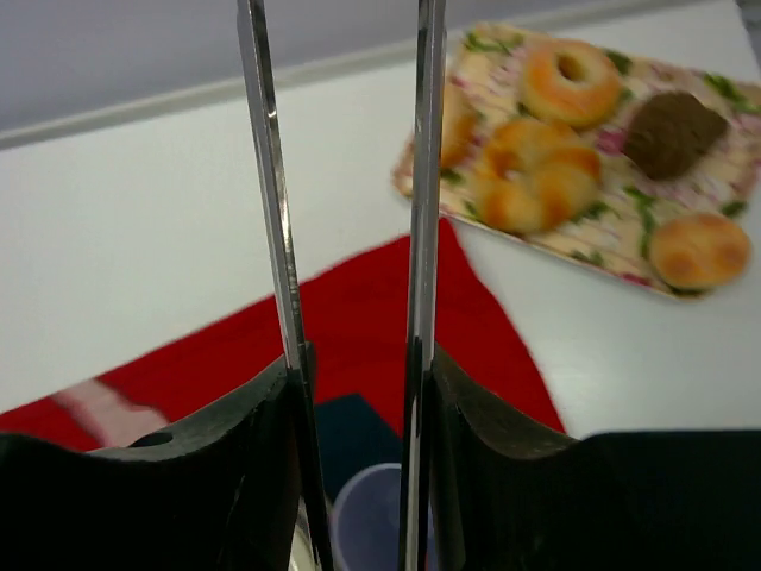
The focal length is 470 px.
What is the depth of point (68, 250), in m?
0.53
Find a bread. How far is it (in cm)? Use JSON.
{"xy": [699, 250], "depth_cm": 35.2}
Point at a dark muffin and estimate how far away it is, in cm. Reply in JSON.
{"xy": [672, 133], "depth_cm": 37.9}
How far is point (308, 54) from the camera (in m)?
0.54
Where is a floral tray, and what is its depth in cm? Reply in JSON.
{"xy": [725, 108], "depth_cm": 41.5}
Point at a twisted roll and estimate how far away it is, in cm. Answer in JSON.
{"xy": [535, 179], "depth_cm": 39.5}
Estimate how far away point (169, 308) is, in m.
0.48
